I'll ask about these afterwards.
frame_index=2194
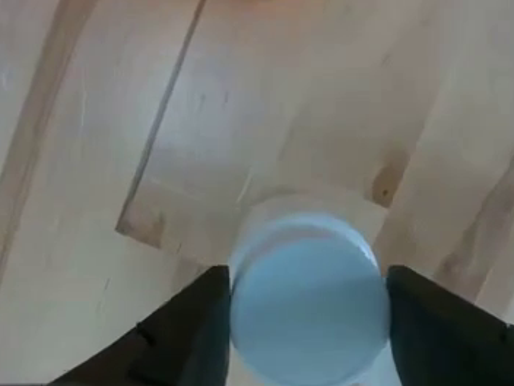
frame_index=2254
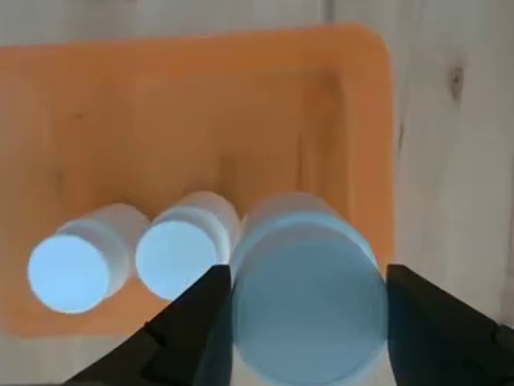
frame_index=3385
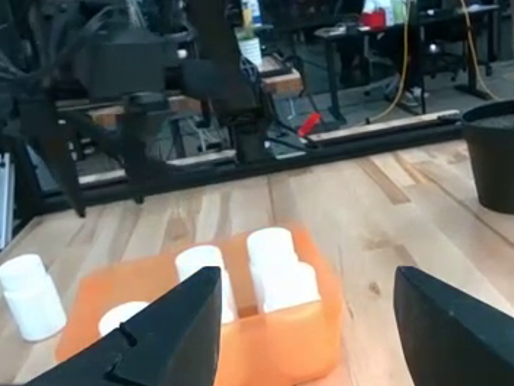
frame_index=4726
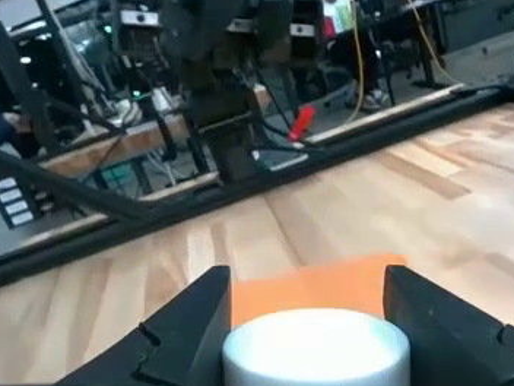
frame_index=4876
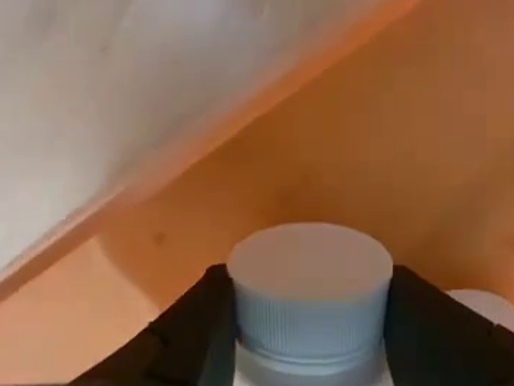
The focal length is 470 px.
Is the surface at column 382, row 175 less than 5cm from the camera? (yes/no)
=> no
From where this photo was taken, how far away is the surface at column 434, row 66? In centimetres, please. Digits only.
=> 10.5
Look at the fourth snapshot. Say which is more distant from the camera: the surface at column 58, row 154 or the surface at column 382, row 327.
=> surface at column 58, row 154
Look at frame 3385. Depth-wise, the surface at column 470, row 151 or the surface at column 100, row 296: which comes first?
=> surface at column 100, row 296
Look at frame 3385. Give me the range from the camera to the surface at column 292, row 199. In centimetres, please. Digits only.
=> 65.0
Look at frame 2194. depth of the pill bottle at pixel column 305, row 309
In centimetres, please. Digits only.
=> 10.6
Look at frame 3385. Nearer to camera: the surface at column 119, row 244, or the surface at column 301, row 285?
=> surface at column 301, row 285
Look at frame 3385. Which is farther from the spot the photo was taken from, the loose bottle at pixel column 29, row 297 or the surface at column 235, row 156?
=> surface at column 235, row 156
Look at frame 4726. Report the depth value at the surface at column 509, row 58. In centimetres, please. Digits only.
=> 358.9
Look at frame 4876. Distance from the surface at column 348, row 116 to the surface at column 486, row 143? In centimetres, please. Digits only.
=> 3.4
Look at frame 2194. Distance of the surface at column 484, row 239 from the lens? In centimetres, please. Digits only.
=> 17.2
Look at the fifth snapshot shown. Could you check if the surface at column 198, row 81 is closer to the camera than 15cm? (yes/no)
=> yes
